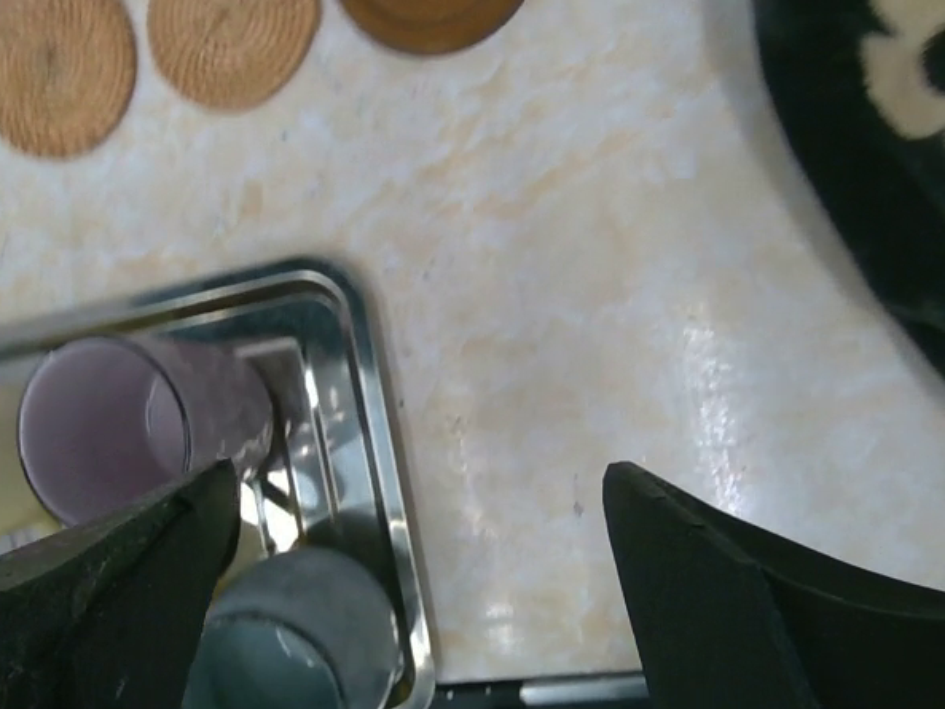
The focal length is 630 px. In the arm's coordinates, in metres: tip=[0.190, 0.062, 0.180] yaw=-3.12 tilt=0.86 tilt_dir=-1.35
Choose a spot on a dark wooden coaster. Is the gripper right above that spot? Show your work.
Dark wooden coaster: pixel (447, 35)
Spot straight below the gripper: (501, 416)
Gap right in the image ≈ -0.026 m
Gap up in the image ≈ 0.187 m
Image right, in the arm's axes = (cos(yaw), sin(yaw)) = (cos(-3.12), sin(-3.12)) = (-1.000, -0.022)
Image up, in the arm's axes = (-sin(yaw), cos(yaw)) = (0.022, -1.000)
Move = gap right × image right + gap up × image up = -0.026 × (-1.000, -0.022) + 0.187 × (0.022, -1.000) = (0.030, -0.186) m
Goal = tip + move = (0.190, 0.062) + (0.030, -0.186) = (0.220, -0.124) m
Length of the move = √(0.030² + (-0.186)²) = 0.188 m
Lined up (within 0.02 m)? 0.188 ≥ 0.02, so no
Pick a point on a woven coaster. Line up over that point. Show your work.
Woven coaster: pixel (228, 54)
Spot straight below the gripper: (501, 416)
Gap right in the image ≈ -0.145 m
Gap up in the image ≈ 0.191 m
Image right, in the arm's axes = (cos(yaw), sin(yaw)) = (cos(-3.12), sin(-3.12)) = (-1.000, -0.022)
Image up, in the arm's axes = (-sin(yaw), cos(yaw)) = (0.022, -1.000)
Move = gap right × image right + gap up × image up = -0.145 × (-1.000, -0.022) + 0.191 × (0.022, -1.000) = (0.149, -0.188) m
Goal = tip + move = (0.190, 0.062) + (0.149, -0.188) = (0.339, -0.126) m
Length of the move = √(0.149² + (-0.188)²) = 0.240 m
Lined up before the move (within 0.02 m)? 0.240 ≥ 0.02, so no
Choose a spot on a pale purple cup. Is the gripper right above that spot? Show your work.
Pale purple cup: pixel (125, 415)
Spot straight below the gripper: (501, 416)
Gap right in the image ≈ -0.195 m
Gap up in the image ≈ -0.001 m
Image right, in the arm's axes = (cos(yaw), sin(yaw)) = (cos(-3.12), sin(-3.12)) = (-1.000, -0.022)
Image up, in the arm's axes = (-sin(yaw), cos(yaw)) = (0.022, -1.000)
Move = gap right × image right + gap up × image up = -0.195 × (-1.000, -0.022) + (-0.001) × (0.022, -1.000) = (0.195, 0.005) m
Goal = tip + move = (0.190, 0.062) + (0.195, 0.005) = (0.385, 0.067) m
Length of the move = √(0.195² + 0.005²) = 0.195 m
Lined up (within 0.02 m)? 0.195 ≥ 0.02, so no
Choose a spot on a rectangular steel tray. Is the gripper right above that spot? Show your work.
Rectangular steel tray: pixel (292, 317)
Spot straight below the gripper: (501, 416)
Gap right in the image ≈ -0.112 m
Gap up in the image ≈ 0.050 m
Image right, in the arm's axes = (cos(yaw), sin(yaw)) = (cos(-3.12), sin(-3.12)) = (-1.000, -0.022)
Image up, in the arm's axes = (-sin(yaw), cos(yaw)) = (0.022, -1.000)
Move = gap right × image right + gap up × image up = -0.112 × (-1.000, -0.022) + 0.050 × (0.022, -1.000) = (0.113, -0.048) m
Goal = tip + move = (0.190, 0.062) + (0.113, -0.048) = (0.303, 0.014) m
Length of the move = √(0.113² + (-0.048)²) = 0.123 m
Lined up (within 0.02 m)? 0.123 ≥ 0.02, so no
